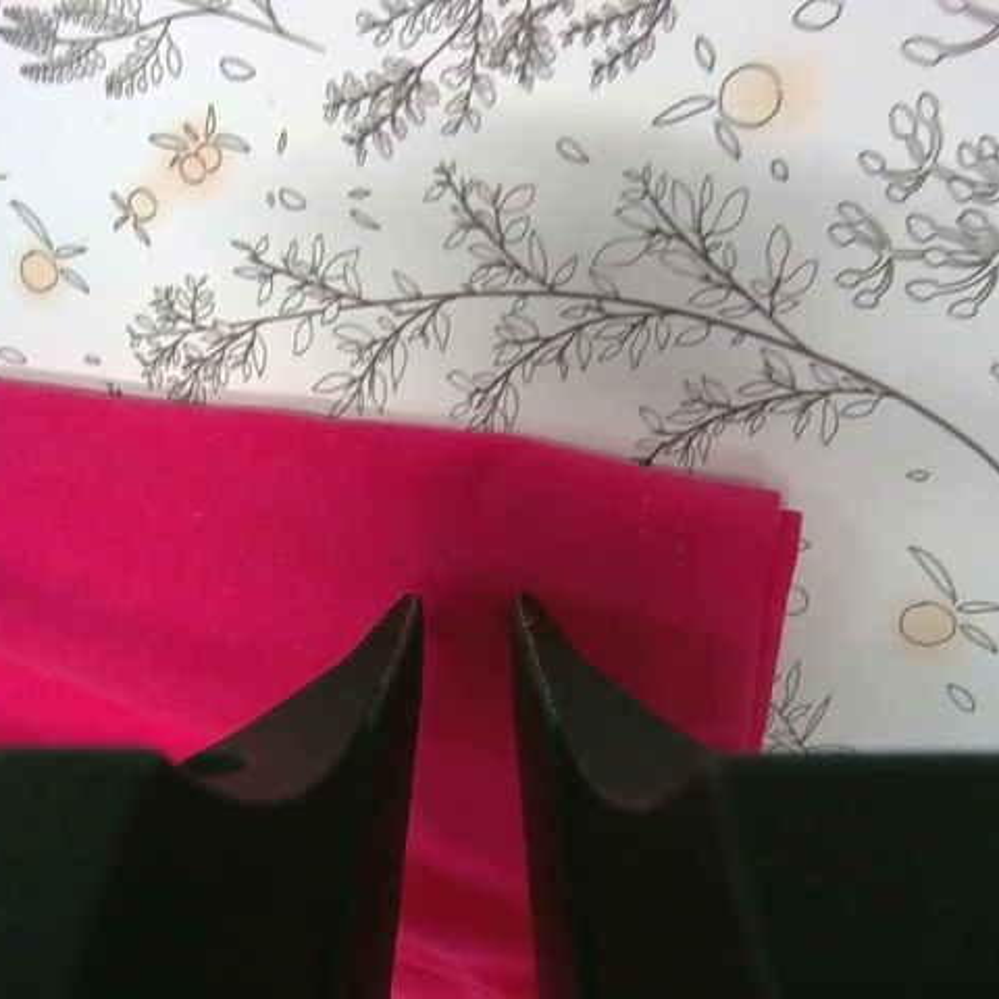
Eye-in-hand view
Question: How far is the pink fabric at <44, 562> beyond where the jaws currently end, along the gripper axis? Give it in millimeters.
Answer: 20 mm

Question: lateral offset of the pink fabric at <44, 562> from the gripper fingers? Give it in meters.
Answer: 0.089 m left

